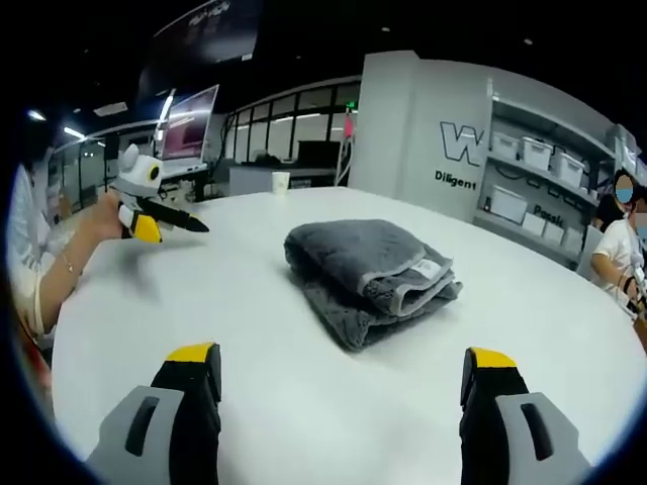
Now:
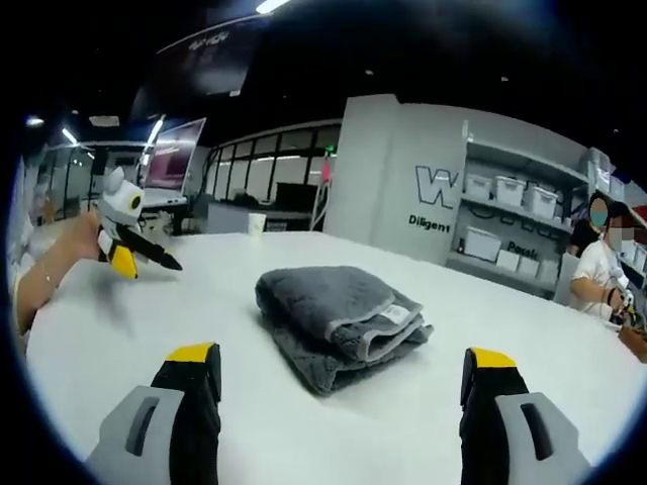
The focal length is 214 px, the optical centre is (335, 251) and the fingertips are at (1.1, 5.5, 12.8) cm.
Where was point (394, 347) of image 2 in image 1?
[425, 302]
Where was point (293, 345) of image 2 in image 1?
[325, 299]
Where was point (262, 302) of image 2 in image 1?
[292, 258]
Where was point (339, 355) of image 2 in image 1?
[372, 310]
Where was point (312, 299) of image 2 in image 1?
[344, 251]
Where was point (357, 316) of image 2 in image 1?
[389, 270]
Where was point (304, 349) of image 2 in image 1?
[336, 303]
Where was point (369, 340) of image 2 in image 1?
[402, 293]
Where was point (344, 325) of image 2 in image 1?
[376, 279]
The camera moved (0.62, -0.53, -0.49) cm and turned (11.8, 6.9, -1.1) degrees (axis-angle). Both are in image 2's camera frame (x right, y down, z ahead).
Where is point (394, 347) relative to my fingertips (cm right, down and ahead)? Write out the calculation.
Same point in image 1: (425, 302)
Lens distortion: small
Without the rotation = (425, 302) rotated by (-11.8, -6.9, 1.1) degrees = (400, 350)
Shift in x = 400 - 394 = 6 px, too small to triangulate
Estimated depth ≈ 20.3 cm
Right of the camera ≈ 6.3 cm
Down from the camera ≈ 10.1 cm
Offset = (right, down, depth) - fingertips = (6.3, 10.1, 20.3) - (1.1, 5.5, 12.8) = (5.2, 4.6, 7.5) cm
Would the fingertips close on that exact spot? no
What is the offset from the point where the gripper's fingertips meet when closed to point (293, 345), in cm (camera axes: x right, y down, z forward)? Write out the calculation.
Same point in image 1: (325, 299)
Lens distortion: small
Without the rotation = (325, 299) rotated by (-11.8, -6.9, 1.1) degrees = (296, 349)
Shift in y = 349 - 345 = 4 px, too small to triangulate
Estimated depth ≈ 20.1 cm
Right of the camera ≈ -4.2 cm
Down from the camera ≈ 9.6 cm
Offset = (right, down, depth) - fingertips = (-4.2, 9.6, 20.1) - (1.1, 5.5, 12.8) = (-5.3, 4.1, 7.3) cm
Would the fingertips close on that exact spot? no
